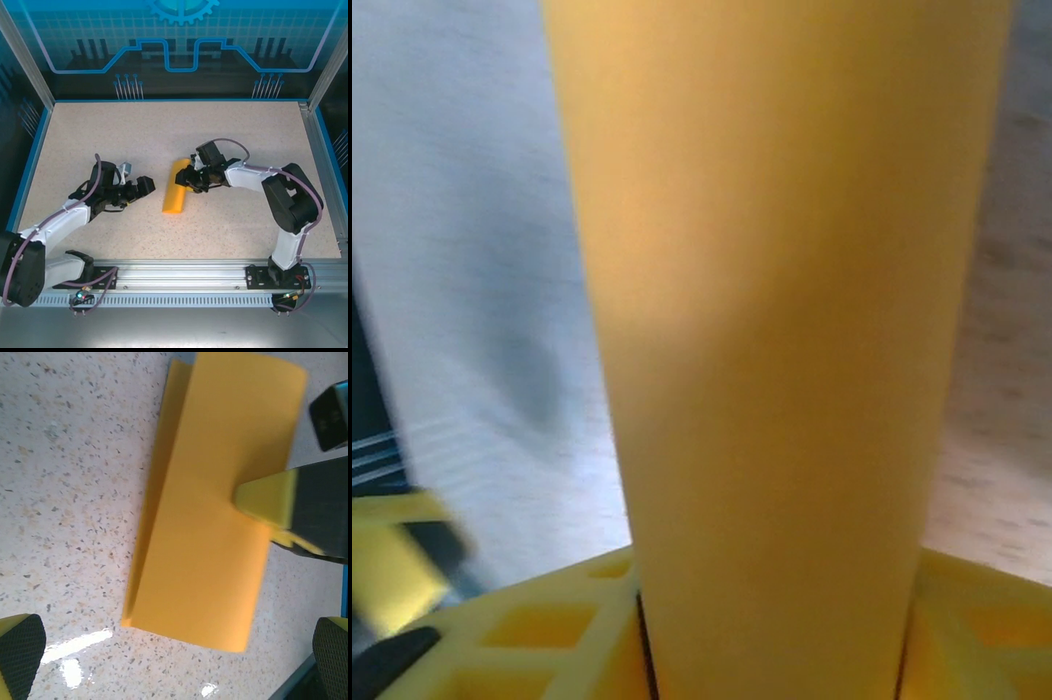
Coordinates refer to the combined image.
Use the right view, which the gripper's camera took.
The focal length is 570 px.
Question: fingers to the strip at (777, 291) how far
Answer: 6.1 cm.

